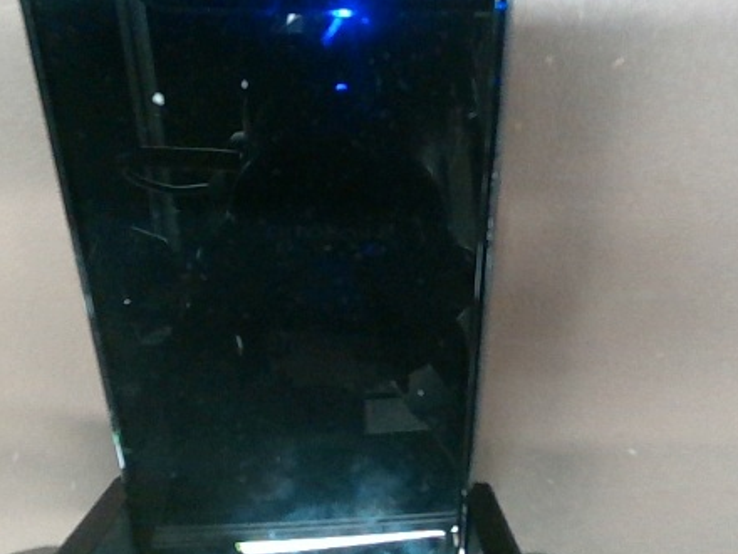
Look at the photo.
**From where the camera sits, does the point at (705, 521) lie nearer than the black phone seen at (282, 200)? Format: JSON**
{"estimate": false}

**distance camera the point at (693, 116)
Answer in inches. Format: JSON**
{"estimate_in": 4.7}

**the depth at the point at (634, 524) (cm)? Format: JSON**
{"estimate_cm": 15.6}

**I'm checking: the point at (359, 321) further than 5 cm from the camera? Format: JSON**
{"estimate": true}

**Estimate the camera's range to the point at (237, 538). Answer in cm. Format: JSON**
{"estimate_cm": 12.8}

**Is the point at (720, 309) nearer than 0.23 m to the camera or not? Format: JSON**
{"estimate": true}

